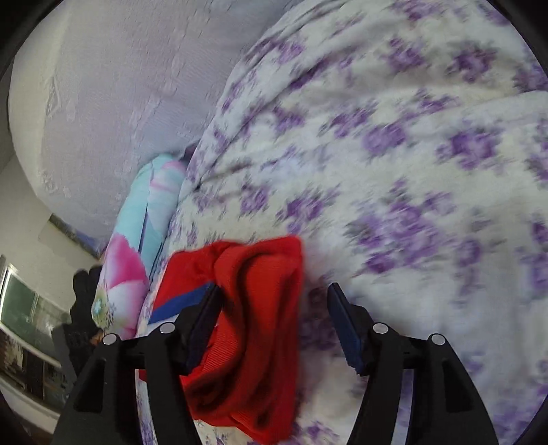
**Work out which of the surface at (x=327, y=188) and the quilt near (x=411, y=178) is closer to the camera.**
The quilt near (x=411, y=178).

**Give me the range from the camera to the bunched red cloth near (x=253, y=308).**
11.3 centimetres.

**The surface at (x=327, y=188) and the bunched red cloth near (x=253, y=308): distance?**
11.5 centimetres.

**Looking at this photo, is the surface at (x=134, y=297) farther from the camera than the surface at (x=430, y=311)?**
Yes.

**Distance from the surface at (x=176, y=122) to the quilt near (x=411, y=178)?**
43.7 centimetres.

